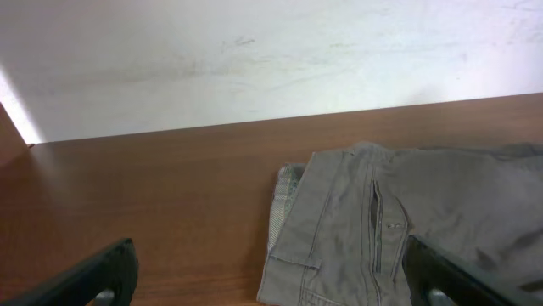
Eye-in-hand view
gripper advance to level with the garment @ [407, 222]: 7.4 in
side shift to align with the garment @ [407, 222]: right 6.4 in
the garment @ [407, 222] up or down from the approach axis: down
